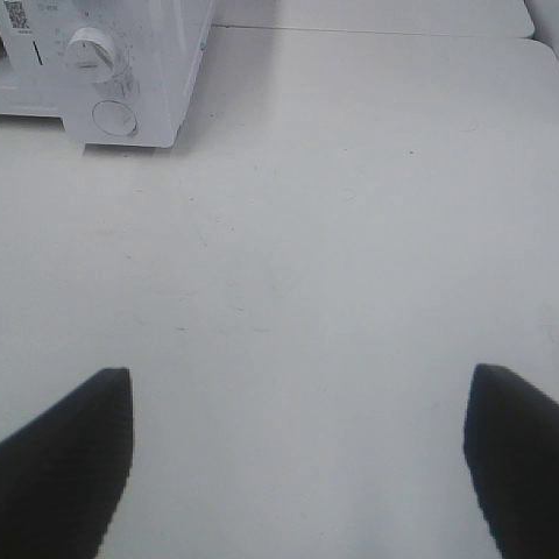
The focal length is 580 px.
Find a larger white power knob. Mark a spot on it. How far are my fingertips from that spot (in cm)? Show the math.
Where the fingertips would meet: at (301, 408), depth ≈ 12.0 cm
Larger white power knob: at (94, 58), depth ≈ 43.4 cm
Forward = object depth − fingertip depth = 43.4 − 12.0 = 31.4 cm
Right of the fingertips ≈ -15.2 cm
Down from the fingertips ≈ -17.8 cm
Distance = √(forward² + right² + down²) = √(31.4² + (-15.2)² + (-17.8)²) = 39.2 cm
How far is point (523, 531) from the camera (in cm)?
9.8
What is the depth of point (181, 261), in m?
0.451
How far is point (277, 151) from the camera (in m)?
0.541
